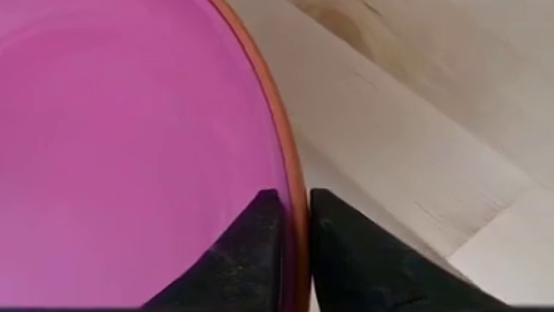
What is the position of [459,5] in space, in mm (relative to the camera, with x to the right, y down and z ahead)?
(49, -41, 127)

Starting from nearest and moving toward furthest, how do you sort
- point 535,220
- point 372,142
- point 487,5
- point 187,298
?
point 187,298
point 487,5
point 535,220
point 372,142

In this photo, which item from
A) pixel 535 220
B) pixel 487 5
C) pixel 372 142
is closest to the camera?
pixel 487 5

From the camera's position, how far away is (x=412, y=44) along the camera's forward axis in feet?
0.460

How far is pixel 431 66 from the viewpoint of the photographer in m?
0.140

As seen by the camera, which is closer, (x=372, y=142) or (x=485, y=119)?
(x=485, y=119)

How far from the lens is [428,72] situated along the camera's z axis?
142 mm

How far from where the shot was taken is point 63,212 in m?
0.148

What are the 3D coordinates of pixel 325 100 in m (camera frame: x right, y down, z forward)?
(0.017, -0.020, 0.169)

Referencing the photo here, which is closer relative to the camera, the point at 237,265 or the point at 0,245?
the point at 237,265

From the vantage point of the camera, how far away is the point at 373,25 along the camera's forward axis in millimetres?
144

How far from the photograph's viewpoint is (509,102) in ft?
0.434

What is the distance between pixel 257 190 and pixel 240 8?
0.085m

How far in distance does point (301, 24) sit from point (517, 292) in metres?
0.112

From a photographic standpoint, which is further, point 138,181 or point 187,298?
point 138,181

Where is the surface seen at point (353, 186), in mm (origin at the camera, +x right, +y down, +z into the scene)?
(28, 11, 180)

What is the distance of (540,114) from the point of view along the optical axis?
0.423 ft

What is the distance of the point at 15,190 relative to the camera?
156 millimetres

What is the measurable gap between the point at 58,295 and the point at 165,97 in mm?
72

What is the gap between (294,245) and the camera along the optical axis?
92mm

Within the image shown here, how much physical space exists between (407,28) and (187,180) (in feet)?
0.253

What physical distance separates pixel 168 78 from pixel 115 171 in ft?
0.110

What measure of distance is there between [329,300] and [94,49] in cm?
10.0
